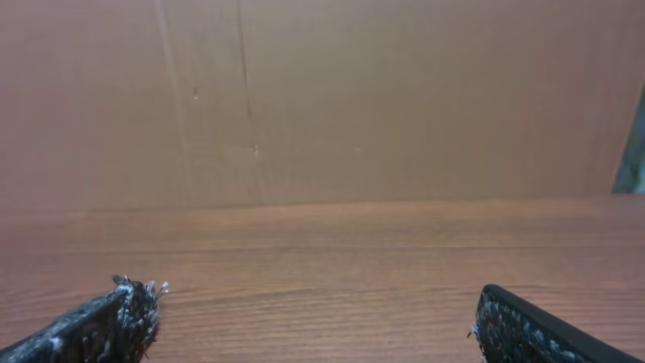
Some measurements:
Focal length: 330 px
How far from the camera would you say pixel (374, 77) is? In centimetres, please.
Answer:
56.6
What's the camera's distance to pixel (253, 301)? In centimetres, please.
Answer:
39.6
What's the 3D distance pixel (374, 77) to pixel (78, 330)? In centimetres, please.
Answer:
56.1
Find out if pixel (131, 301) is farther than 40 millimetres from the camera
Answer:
yes
